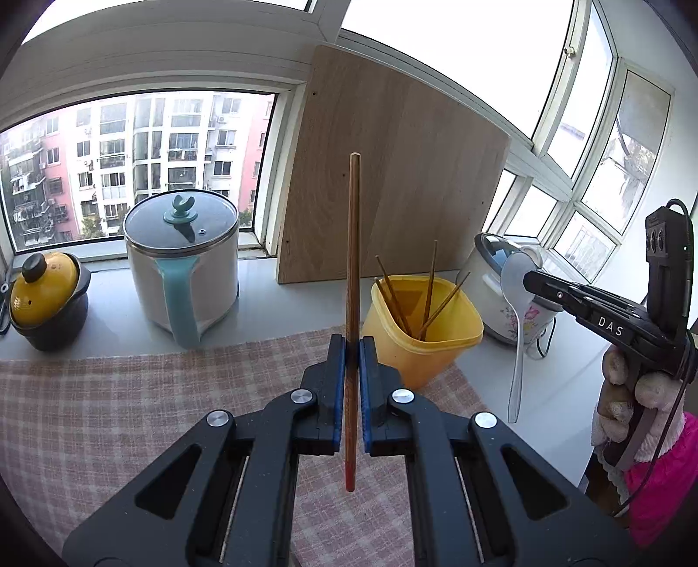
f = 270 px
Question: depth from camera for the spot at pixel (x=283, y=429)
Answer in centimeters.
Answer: Close to 6.4 centimeters.

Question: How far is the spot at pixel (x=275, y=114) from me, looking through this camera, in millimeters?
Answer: Estimated at 391 millimeters.

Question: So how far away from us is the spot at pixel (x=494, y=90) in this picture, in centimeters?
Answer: 56.9 centimeters or so.

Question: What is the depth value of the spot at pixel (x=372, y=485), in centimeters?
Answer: The camera is 24.8 centimeters from the spot at pixel (x=372, y=485).

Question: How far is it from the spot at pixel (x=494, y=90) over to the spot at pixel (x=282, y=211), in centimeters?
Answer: That's roughly 70.8 centimeters.

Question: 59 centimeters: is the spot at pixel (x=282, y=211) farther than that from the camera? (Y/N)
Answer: N

